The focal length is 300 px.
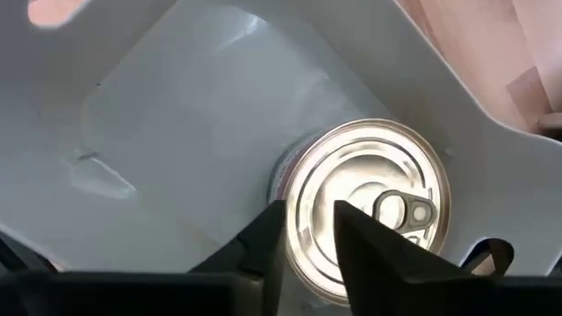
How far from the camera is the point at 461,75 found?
0.198m

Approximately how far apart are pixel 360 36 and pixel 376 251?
121 mm

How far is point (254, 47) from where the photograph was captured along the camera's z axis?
161mm

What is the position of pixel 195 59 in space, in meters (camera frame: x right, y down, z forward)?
(-0.043, -0.050, 0.154)

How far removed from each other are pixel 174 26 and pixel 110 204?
0.308 ft

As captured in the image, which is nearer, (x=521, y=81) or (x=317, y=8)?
(x=317, y=8)

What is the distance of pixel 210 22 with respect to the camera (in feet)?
0.506

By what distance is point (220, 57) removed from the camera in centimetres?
15.7

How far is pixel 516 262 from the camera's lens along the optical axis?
0.463 feet

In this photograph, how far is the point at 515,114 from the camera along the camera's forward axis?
0.696 feet

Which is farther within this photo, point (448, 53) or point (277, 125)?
point (448, 53)

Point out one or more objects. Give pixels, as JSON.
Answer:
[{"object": "tin", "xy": [365, 210]}]

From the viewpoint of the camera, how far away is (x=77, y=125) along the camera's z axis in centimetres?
14.4

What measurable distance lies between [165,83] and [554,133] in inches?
10.30

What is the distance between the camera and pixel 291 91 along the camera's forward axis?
169 mm

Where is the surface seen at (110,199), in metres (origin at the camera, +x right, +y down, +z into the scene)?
(-0.084, 0.020, 0.150)

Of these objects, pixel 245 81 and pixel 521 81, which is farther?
pixel 521 81

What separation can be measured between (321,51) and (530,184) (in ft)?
0.399
